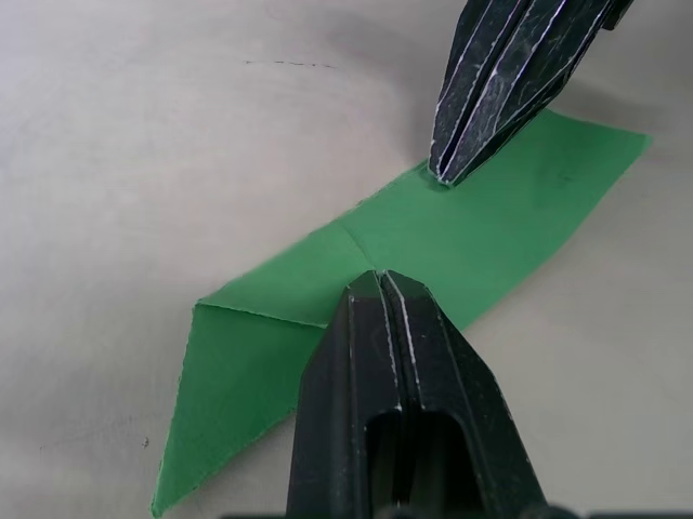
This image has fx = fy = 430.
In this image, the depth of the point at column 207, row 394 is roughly 8.9 cm.
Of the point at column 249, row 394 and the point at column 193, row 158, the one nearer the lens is the point at column 249, row 394.
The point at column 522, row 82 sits 10.9 cm from the camera.
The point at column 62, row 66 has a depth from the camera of 15.0 cm.
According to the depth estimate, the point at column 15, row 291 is 10.6 cm from the camera.
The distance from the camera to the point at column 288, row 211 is 11.8 cm.
